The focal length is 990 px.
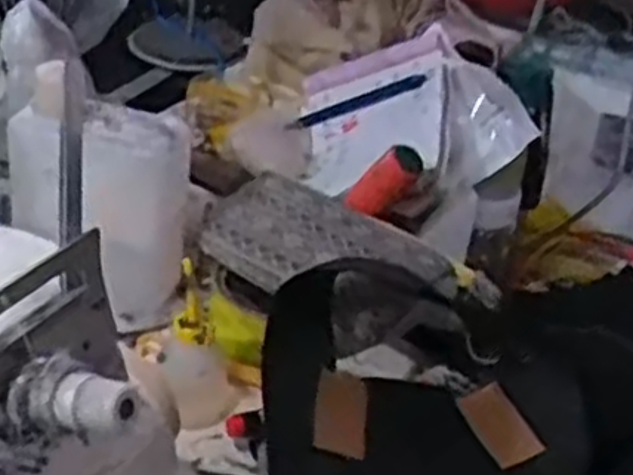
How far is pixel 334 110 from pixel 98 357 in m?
0.47

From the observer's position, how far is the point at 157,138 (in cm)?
62.0

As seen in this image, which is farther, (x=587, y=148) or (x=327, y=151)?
(x=587, y=148)

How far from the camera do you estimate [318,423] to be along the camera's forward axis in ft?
1.85

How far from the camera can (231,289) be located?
0.66 metres

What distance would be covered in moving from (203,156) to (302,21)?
20.6 cm

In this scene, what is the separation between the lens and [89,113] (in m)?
0.63

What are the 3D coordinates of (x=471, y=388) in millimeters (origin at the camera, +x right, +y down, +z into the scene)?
(99, 97, 642)

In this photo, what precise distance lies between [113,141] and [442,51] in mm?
281

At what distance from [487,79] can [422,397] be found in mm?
270

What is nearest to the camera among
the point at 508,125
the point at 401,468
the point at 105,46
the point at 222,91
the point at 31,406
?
the point at 31,406

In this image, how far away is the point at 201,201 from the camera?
2.460 feet

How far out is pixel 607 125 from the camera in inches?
40.13

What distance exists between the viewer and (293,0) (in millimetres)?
946

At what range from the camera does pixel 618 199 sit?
1.02m

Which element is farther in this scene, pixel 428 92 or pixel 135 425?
pixel 428 92

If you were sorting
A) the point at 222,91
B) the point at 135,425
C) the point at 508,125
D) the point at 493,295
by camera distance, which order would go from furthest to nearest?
1. the point at 222,91
2. the point at 508,125
3. the point at 493,295
4. the point at 135,425

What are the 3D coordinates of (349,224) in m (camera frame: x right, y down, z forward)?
(0.022, -0.009, 0.669)

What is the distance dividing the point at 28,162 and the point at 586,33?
2.039 ft

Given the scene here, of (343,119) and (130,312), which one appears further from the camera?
(343,119)

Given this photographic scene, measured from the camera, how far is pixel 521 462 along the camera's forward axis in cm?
60.2

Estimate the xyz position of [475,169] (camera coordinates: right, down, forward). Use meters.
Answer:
(0.122, -0.052, 0.769)

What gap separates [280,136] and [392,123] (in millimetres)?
99
